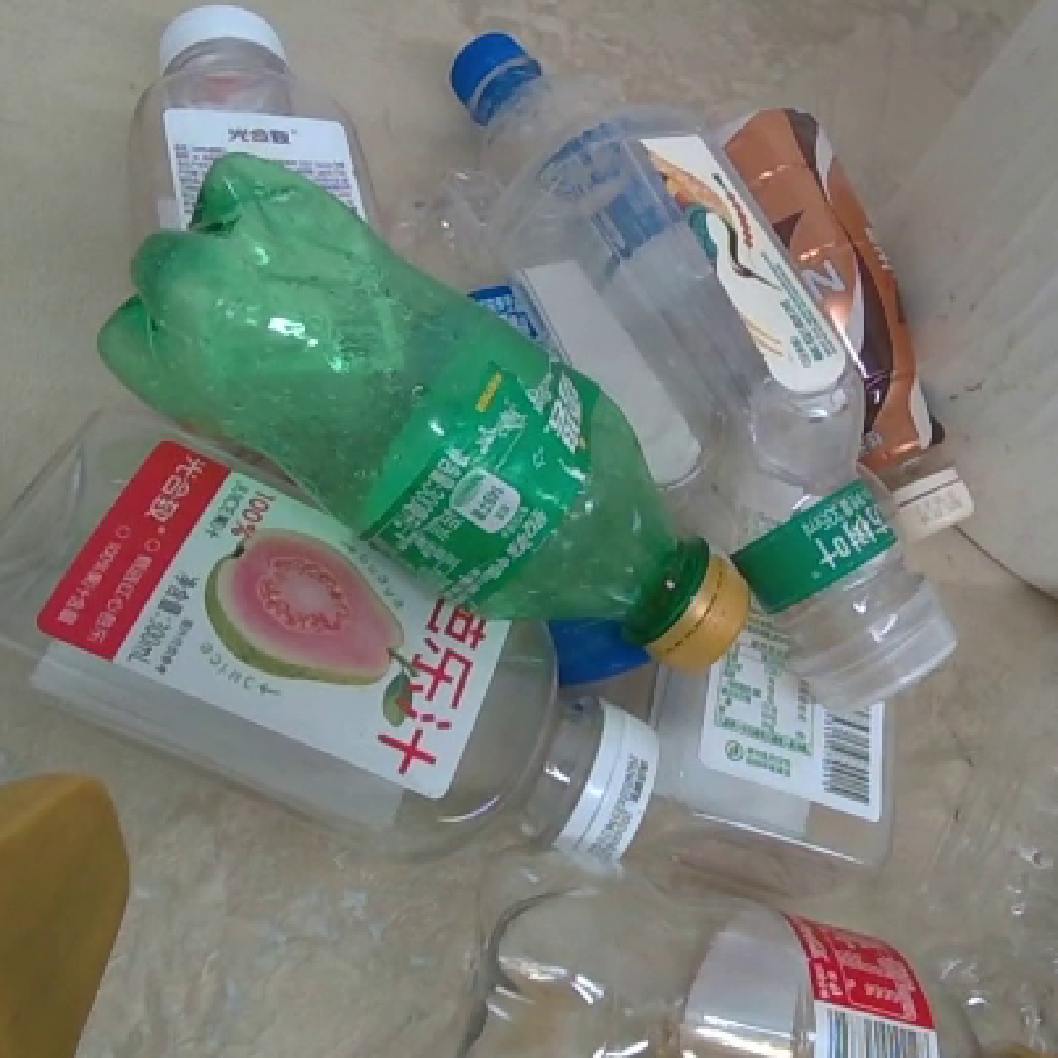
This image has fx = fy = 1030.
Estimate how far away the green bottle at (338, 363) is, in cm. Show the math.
Actual size ≈ 13.7 cm
Edge pixels: (146, 240), (666, 573)
Size in pixels = √((666 - 146)² + (573 - 240)²) = 617 px
Depth = focal length × actual size / size in pixels = 1030 × 13.7 / 617 = 22.9 cm
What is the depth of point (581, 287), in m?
0.28
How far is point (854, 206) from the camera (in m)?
0.37
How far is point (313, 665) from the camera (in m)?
0.22
